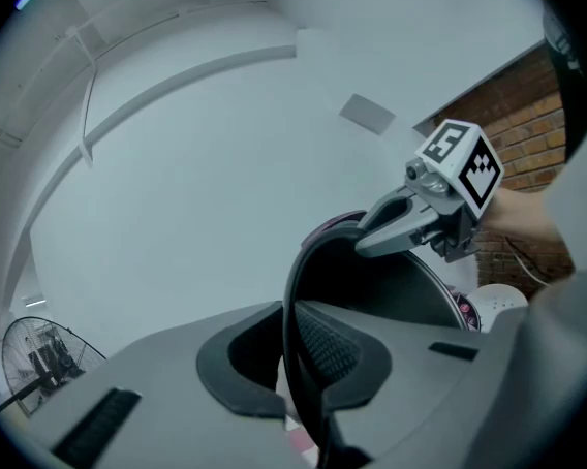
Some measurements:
the surface at (311, 128) → the surface at (149, 182) length = 693 mm.
far object the surface at (396, 238) vs the surface at (203, 195) = The surface at (203, 195).
the surface at (278, 284) depth value = 545 mm.
the surface at (356, 214)–the surface at (396, 238) distance = 305 mm.
the surface at (278, 284) to the surface at (253, 248) dist = 158 mm.
